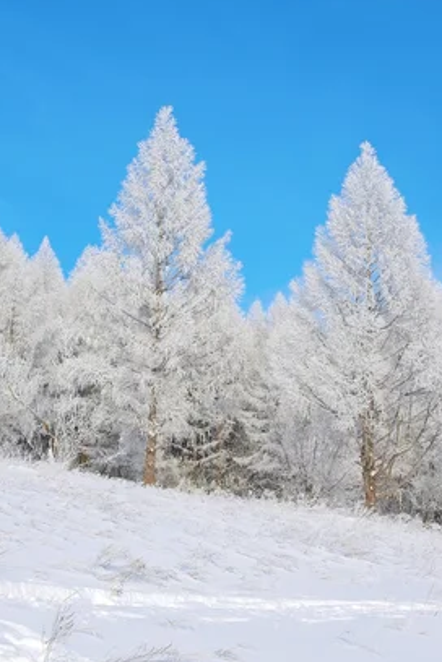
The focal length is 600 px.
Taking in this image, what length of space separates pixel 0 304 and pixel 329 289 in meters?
20.0

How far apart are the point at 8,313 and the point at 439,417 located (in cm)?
2203

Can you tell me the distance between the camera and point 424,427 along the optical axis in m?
18.0

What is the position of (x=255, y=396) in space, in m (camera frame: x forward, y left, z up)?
(27.09, -1.57, -2.94)

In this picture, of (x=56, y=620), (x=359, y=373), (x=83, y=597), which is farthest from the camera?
(x=359, y=373)

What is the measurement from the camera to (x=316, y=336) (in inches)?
694

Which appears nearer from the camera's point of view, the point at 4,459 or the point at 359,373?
the point at 4,459

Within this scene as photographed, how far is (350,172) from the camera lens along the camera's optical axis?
58.8 ft

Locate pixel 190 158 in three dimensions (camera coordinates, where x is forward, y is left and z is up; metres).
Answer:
(18.90, 0.95, 5.50)

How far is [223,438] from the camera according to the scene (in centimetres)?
2768

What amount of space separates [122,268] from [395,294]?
7.98 m

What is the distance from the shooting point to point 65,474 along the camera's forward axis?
11.6 meters

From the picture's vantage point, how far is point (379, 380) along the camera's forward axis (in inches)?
639

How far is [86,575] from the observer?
464 centimetres

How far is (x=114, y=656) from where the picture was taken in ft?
9.70

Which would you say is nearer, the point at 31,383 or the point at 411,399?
the point at 411,399

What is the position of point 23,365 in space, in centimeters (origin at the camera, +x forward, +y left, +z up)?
(2657, 872, -153)

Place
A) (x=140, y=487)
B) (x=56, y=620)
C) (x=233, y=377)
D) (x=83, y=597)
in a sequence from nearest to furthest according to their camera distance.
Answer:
(x=56, y=620)
(x=83, y=597)
(x=140, y=487)
(x=233, y=377)

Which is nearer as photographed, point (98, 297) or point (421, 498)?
point (98, 297)

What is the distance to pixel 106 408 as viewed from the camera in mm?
21845

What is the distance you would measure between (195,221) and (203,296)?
2.32 meters

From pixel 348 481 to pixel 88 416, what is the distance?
11015 millimetres

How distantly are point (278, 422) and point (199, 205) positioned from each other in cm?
1155
